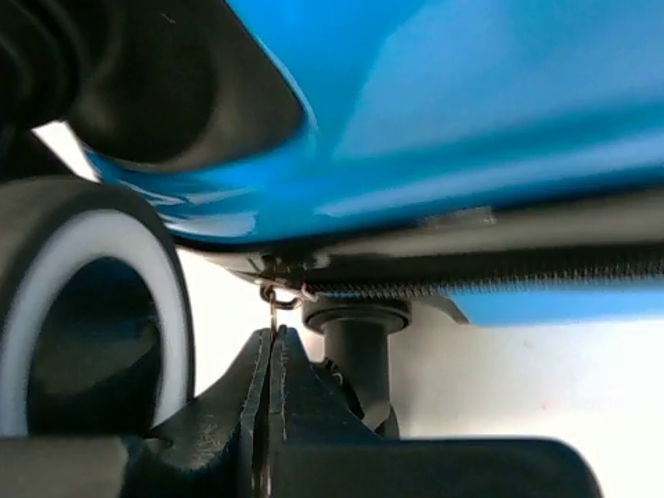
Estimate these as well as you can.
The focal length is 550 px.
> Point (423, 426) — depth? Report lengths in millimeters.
225
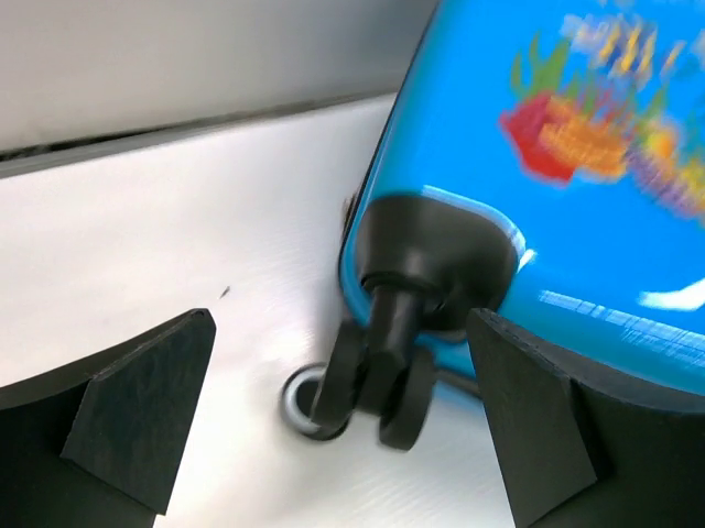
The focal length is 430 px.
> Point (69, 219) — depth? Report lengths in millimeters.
406
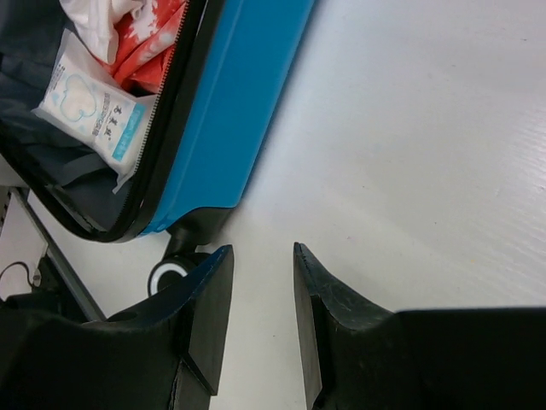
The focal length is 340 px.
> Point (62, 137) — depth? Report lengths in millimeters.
414
